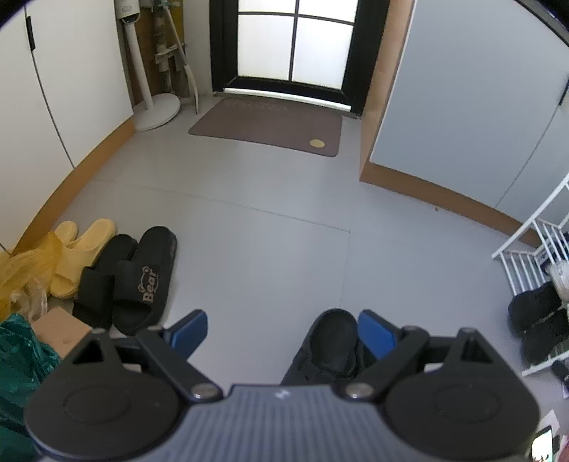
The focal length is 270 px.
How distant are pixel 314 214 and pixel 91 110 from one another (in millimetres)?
829

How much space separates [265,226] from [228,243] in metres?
0.104

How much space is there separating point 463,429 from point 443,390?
16 millimetres

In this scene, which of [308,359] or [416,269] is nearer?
[308,359]

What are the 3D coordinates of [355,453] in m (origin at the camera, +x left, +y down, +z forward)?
(-0.014, 0.040, 0.039)

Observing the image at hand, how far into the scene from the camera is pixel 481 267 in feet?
2.110

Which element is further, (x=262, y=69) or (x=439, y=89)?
(x=262, y=69)

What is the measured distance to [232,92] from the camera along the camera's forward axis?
43.78 inches

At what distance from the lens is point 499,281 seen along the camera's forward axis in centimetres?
61.8

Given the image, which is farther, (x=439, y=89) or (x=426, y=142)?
(x=426, y=142)

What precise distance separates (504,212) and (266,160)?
0.858 m

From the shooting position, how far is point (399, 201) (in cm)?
76.4

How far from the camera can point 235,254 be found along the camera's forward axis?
611 mm

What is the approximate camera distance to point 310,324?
0.528 metres

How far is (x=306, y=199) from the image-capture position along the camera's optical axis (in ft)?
2.396

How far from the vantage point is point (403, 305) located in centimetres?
56.3

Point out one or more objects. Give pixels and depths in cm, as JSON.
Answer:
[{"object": "black shoe", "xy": [331, 341], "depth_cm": 47.7}]

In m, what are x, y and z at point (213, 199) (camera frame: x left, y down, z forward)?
(0.192, -0.144, 0.711)
